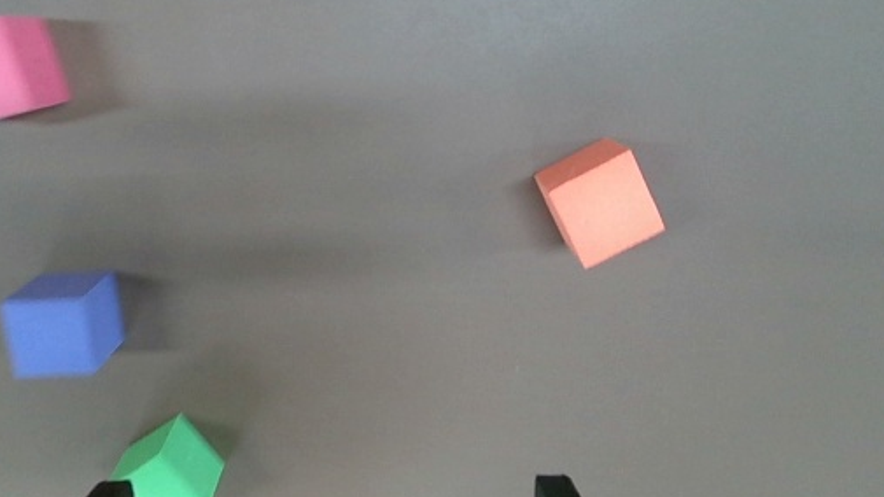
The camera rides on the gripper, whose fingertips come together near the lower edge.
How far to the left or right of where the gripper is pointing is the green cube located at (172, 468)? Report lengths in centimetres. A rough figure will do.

left 15 centimetres

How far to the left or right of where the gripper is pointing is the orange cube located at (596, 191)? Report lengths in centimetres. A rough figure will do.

right 16 centimetres

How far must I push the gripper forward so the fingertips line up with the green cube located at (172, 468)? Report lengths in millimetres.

340 millimetres

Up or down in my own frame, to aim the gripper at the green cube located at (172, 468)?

down

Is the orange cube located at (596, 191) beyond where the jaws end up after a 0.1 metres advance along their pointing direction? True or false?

true

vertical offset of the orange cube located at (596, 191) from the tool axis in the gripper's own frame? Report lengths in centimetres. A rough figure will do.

up 6 centimetres

